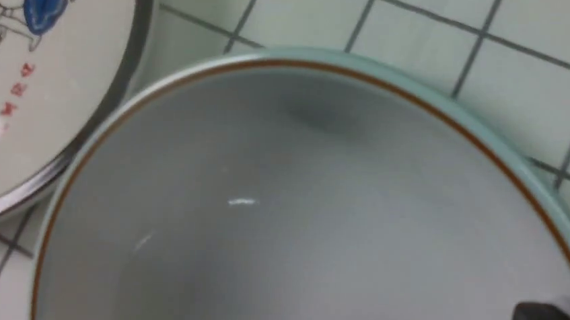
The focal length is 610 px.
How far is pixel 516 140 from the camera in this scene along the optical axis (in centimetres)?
22.4

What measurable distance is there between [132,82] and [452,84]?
12.5 cm

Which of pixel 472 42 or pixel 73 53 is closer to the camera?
pixel 472 42

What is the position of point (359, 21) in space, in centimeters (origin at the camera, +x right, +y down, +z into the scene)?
(3.0, -5.7, 25.2)

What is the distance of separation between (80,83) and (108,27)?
2.6cm

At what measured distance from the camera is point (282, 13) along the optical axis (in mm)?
261

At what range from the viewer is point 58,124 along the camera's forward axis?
26.2 cm

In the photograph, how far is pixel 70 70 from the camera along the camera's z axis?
0.271 meters

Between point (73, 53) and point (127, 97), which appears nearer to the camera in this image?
point (127, 97)

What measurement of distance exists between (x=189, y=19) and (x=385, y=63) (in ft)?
0.290

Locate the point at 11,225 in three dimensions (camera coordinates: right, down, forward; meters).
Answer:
(-0.114, 0.028, 0.270)

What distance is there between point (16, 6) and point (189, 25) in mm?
80

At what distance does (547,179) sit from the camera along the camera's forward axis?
8.54 inches

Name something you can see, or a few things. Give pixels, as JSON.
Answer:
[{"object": "bowl", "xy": [309, 241]}]

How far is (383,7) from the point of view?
25.0cm

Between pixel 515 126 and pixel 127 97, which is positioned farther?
pixel 127 97

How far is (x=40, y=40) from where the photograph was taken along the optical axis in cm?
28.0

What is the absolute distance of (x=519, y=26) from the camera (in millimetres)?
234
